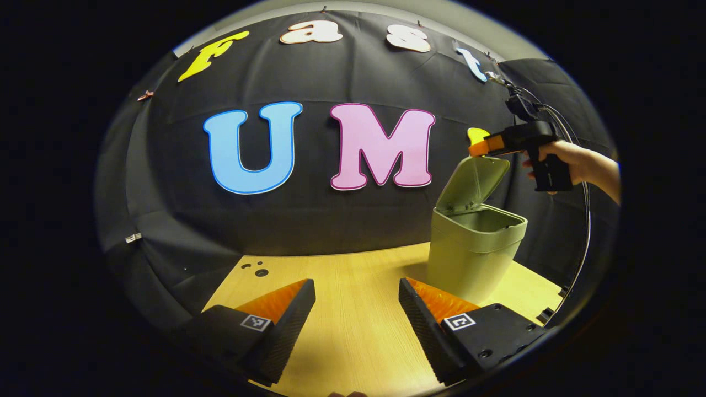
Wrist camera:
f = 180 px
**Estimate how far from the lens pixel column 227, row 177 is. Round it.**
~18 in

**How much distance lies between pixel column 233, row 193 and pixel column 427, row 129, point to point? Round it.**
~27 in

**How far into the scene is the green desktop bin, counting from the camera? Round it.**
~10 in

